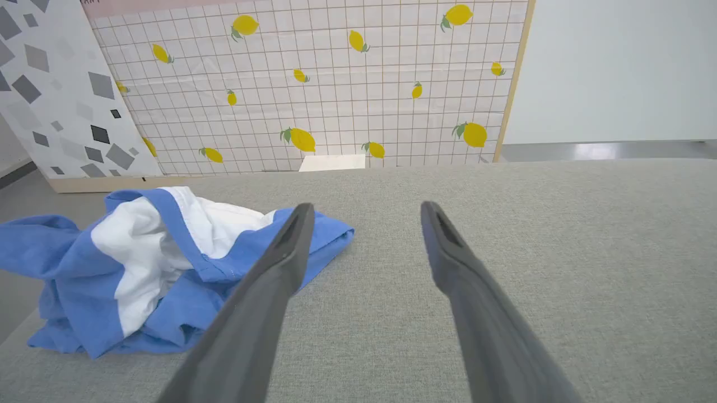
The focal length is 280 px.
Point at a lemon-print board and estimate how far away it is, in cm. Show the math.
Pixel: (267, 81)
Opposite edges: (117, 87), (511, 87)
Apparent size = 511 - 117 = 394 px
Actual size ≈ 125.8 cm
Distance = focal length · actual size / apparent size = 280 · 125.8 / 394 = 89.4 cm
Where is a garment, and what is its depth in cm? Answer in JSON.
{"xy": [143, 273], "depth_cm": 20.2}
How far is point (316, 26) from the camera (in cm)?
76.9
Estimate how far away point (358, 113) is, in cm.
90.7
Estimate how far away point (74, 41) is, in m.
0.79
